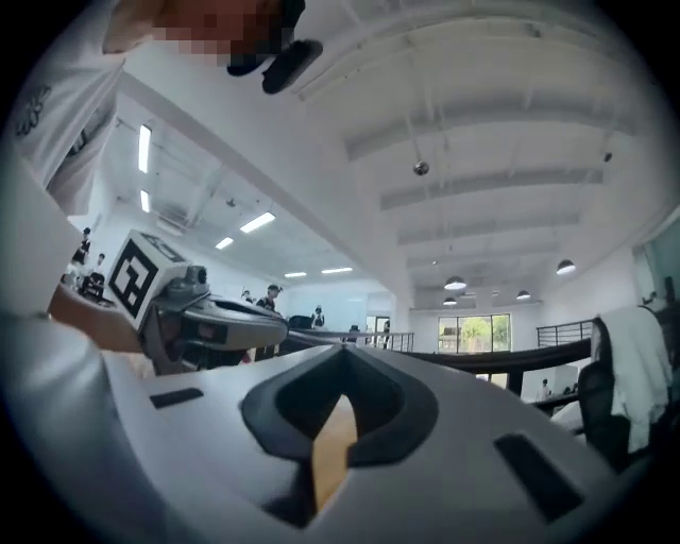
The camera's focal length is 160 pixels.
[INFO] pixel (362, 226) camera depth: 278.0cm
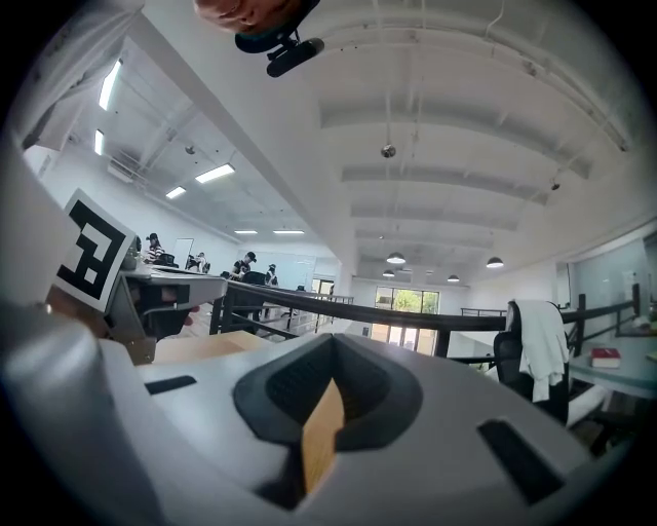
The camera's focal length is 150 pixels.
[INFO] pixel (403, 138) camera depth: 208.1cm
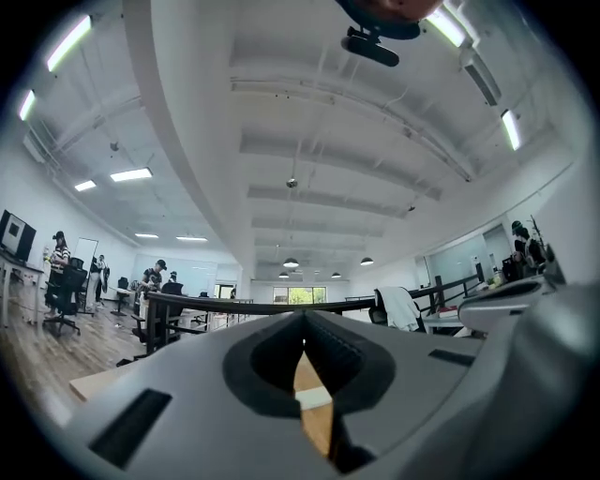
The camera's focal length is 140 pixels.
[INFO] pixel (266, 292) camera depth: 540.1cm
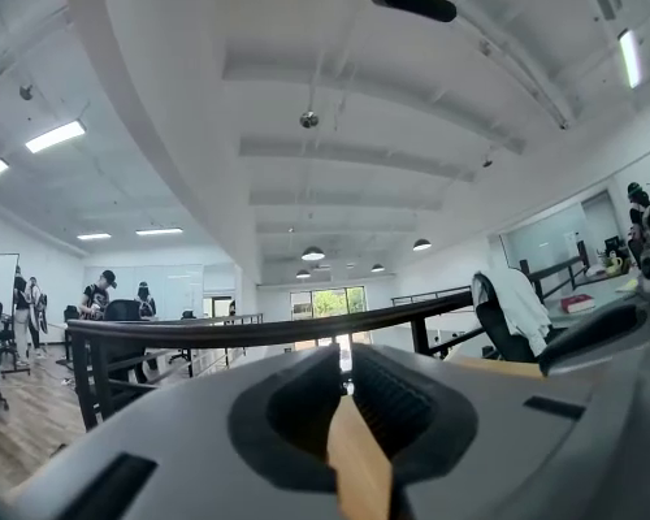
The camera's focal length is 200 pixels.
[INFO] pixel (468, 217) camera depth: 449.3cm
